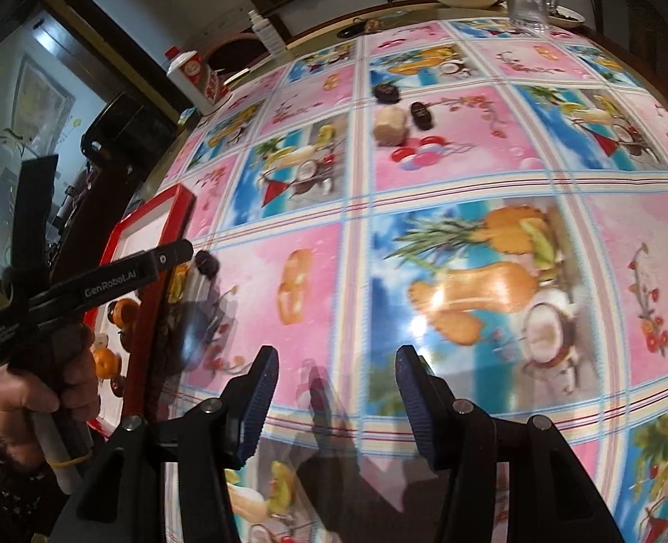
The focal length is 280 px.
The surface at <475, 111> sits 7.4 in from the camera.
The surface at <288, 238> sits 8.2 in from the camera.
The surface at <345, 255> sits 7.0 in from the camera.
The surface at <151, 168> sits 22.3 in from the camera.
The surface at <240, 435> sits 2.6 in from the camera.
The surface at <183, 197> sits 11.3 in from the camera.
